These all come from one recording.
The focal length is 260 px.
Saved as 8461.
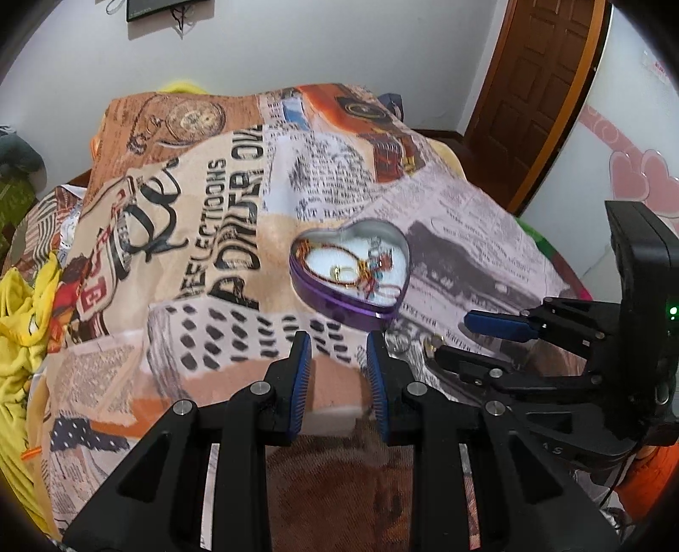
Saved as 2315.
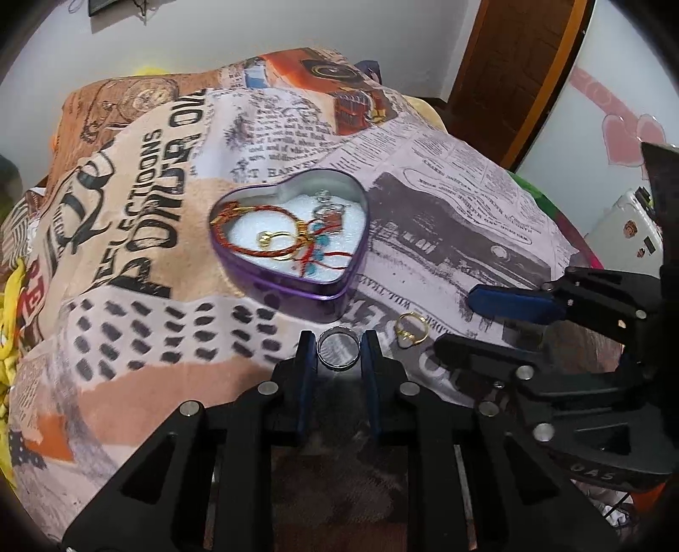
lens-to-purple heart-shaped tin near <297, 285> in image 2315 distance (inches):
5
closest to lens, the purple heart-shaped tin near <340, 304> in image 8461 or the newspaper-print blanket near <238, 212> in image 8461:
purple heart-shaped tin
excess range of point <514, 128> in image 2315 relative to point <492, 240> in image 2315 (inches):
42
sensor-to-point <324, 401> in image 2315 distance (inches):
4
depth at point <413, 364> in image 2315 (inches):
5
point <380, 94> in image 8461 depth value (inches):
53
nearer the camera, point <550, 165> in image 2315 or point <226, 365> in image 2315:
point <226, 365> in image 2315
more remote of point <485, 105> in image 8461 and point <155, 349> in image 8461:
point <485, 105> in image 8461
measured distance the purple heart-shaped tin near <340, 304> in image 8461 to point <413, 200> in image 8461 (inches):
7
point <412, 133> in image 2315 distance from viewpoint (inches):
10
